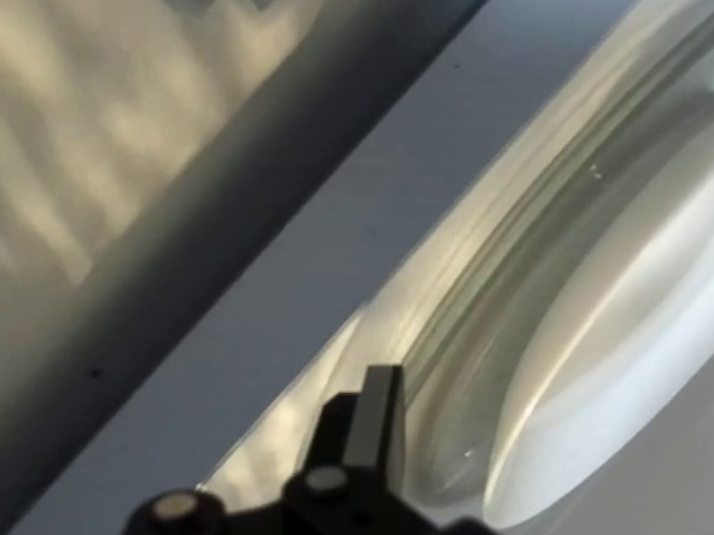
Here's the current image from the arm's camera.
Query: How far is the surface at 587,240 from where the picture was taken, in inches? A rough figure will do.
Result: Roughly 8in.
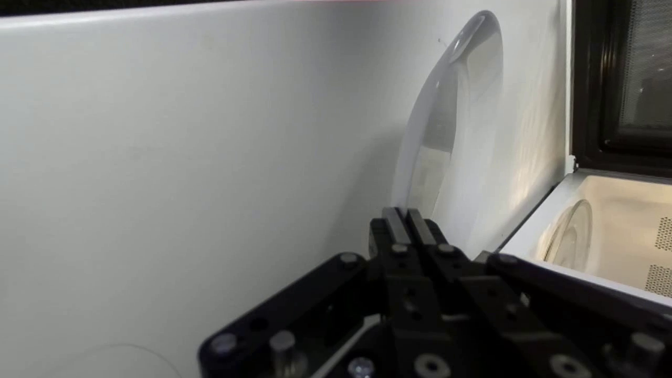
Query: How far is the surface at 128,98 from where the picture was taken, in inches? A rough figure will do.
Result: Roughly 6in.
